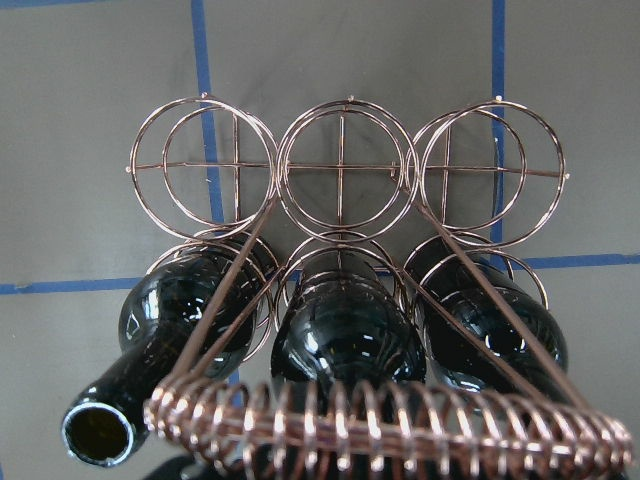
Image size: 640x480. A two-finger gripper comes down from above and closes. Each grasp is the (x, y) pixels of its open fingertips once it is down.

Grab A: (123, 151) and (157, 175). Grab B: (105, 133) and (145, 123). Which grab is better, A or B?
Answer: A

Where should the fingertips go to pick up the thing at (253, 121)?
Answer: [[140, 117], [167, 136]]

